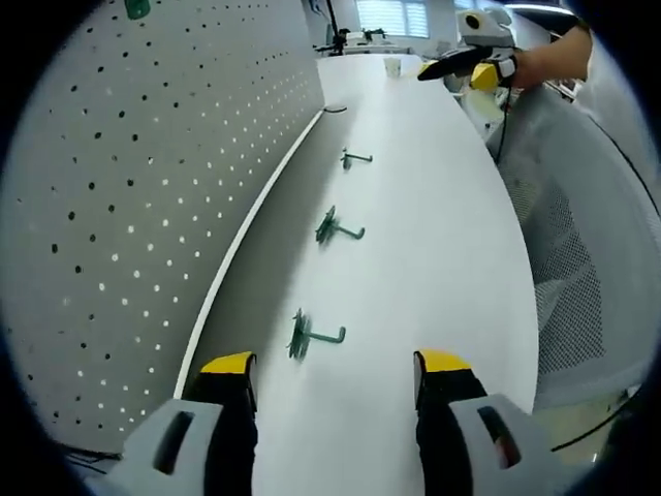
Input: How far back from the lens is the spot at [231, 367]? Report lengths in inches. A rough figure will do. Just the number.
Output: 3
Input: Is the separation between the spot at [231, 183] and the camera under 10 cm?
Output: no
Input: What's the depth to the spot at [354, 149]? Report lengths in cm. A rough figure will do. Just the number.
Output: 33
